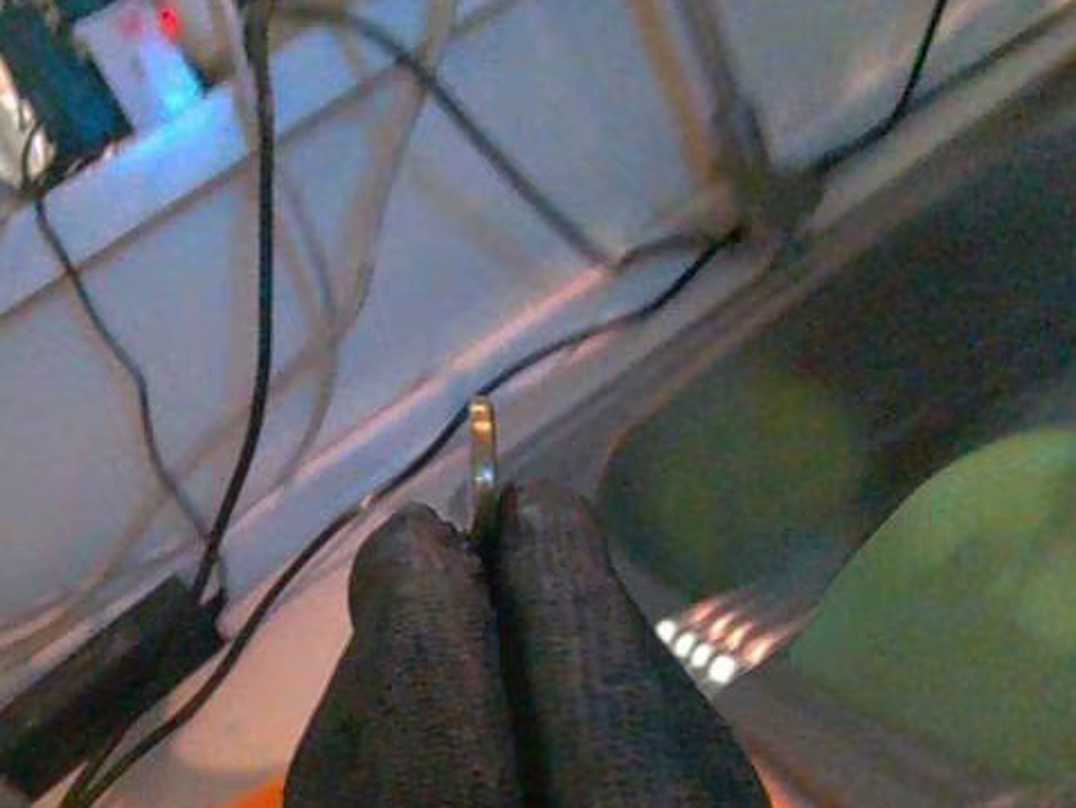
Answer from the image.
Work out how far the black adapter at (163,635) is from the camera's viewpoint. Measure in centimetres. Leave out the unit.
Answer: 47.5
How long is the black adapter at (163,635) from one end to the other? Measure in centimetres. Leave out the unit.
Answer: 12.7
